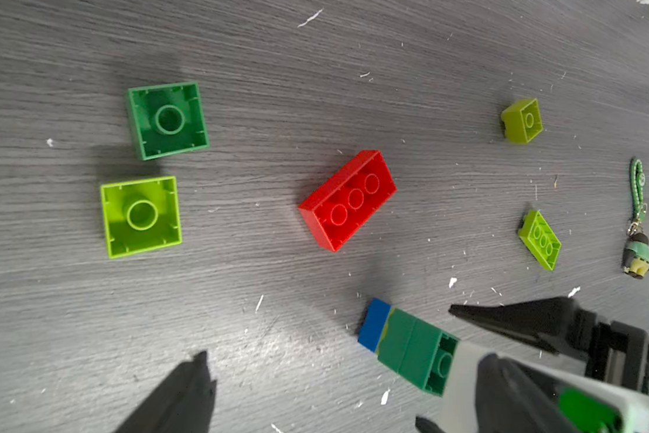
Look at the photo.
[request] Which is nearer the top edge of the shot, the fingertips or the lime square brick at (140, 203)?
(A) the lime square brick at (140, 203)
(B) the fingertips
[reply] (A) the lime square brick at (140, 203)
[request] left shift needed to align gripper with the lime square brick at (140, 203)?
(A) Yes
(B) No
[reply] (A) Yes
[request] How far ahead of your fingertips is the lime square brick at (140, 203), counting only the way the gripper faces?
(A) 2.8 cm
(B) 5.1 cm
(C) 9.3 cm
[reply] (C) 9.3 cm
